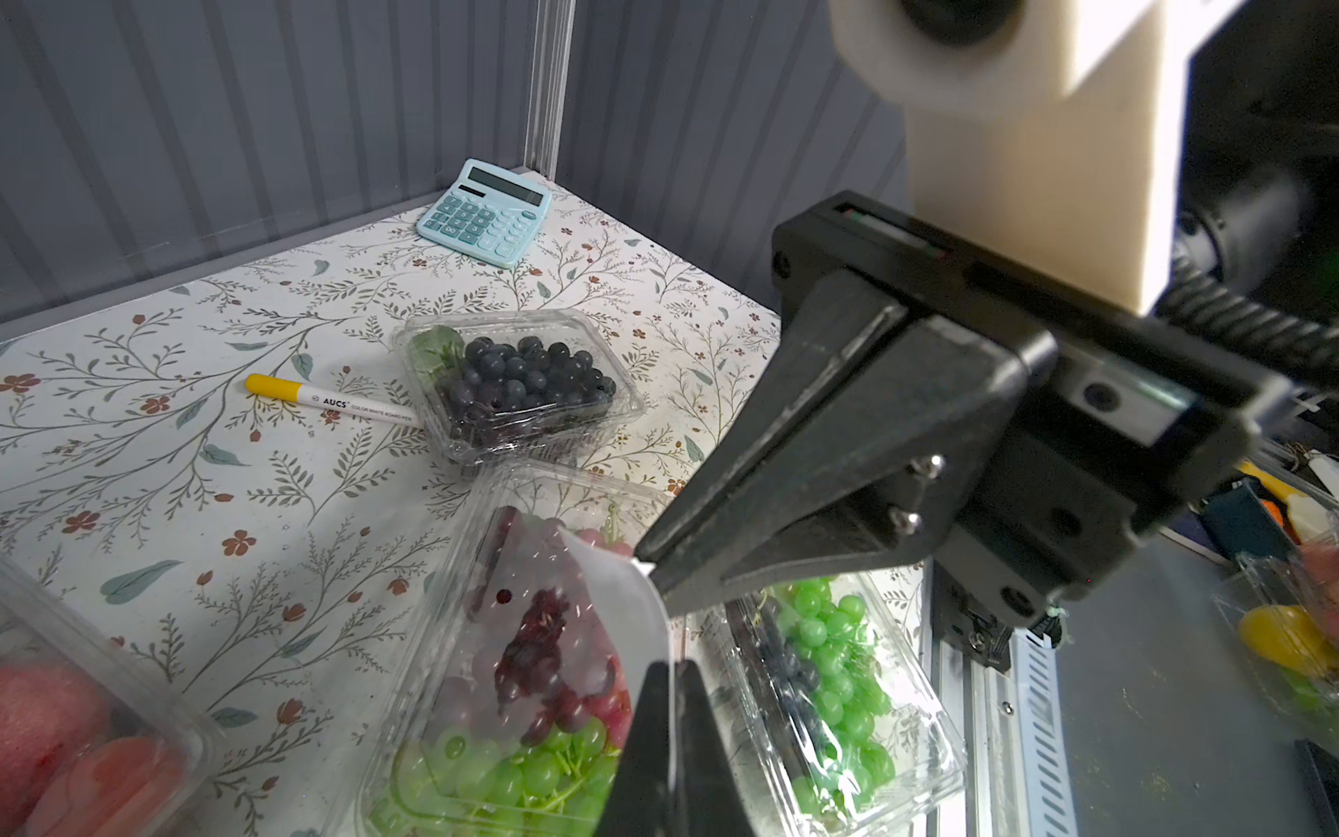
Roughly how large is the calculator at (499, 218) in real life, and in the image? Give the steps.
Real size ≈ 12.2 cm
Endpoints: (444, 194), (535, 234)
Size in the image = √((535 - 444)² + (234 - 194)²) = 99 px
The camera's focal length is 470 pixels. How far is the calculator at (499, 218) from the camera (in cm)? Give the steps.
Distance from the camera = focal length · real size / size in the image = 470 · 12.2 / 99 = 57.9 cm
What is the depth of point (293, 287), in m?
0.450
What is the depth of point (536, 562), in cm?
28.9
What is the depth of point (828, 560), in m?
0.119
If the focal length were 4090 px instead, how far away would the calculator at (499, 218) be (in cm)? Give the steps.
Distance from the camera = focal length · real size / size in the image = 4090 · 12.2 / 99 = 504.0 cm
